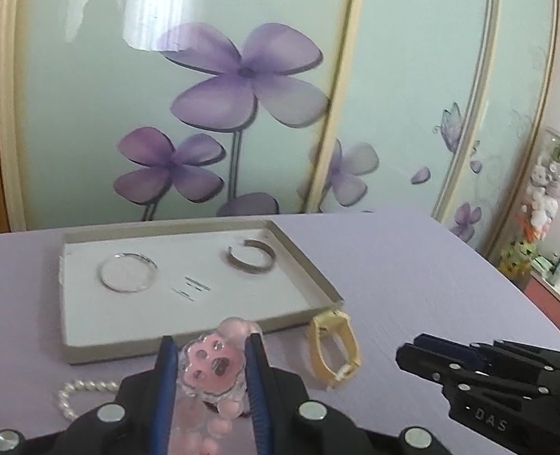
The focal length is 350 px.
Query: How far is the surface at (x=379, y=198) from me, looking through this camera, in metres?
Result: Roughly 1.320 metres.
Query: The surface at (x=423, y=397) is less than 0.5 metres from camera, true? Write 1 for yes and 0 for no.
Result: 1
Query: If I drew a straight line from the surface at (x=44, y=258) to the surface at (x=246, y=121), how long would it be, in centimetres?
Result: Roughly 61.7 centimetres.
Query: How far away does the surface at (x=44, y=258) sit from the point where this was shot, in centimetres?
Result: Around 36.5 centimetres.
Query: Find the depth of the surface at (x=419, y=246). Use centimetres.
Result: I'd say 66.0 centimetres.
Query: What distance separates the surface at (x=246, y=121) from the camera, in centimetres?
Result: 85.8 centimetres or so.
